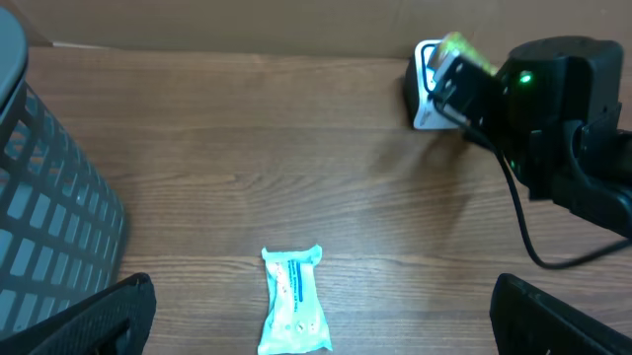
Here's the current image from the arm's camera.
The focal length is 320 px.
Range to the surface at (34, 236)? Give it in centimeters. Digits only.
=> 24
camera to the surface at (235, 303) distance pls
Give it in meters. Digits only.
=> 0.40
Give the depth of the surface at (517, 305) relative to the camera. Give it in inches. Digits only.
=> 3
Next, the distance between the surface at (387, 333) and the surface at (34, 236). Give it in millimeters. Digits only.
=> 371
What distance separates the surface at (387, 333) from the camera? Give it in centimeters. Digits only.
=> 40
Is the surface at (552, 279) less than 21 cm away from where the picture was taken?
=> nope
